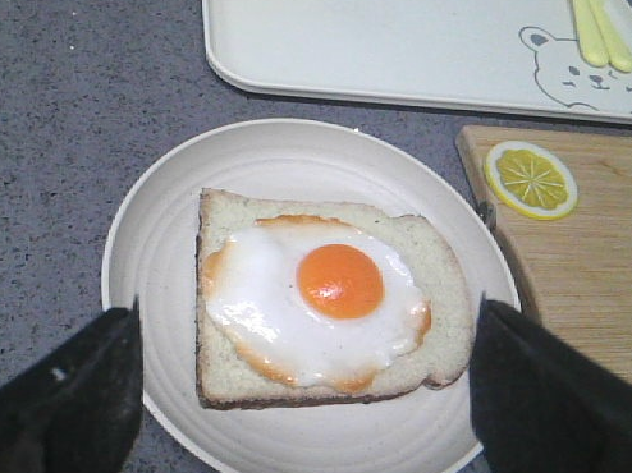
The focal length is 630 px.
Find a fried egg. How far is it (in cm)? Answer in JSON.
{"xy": [319, 303], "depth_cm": 28.4}
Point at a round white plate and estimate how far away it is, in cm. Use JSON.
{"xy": [330, 455], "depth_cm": 26.6}
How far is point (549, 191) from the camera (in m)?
0.378
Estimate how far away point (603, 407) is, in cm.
7.6
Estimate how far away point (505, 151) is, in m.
0.390
